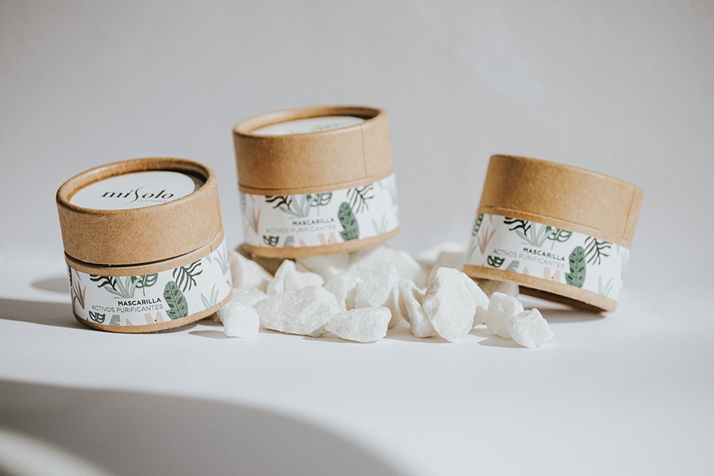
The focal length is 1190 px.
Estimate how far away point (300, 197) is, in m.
0.550
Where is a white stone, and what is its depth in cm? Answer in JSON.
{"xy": [298, 311], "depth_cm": 50.7}
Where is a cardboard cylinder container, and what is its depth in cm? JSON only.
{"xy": [555, 230], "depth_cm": 52.1}
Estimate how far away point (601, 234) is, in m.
0.523
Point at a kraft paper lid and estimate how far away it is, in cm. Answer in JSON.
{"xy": [561, 198], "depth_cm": 51.9}
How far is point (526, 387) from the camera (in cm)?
45.7
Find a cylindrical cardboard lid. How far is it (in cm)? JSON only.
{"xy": [139, 222], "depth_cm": 48.1}
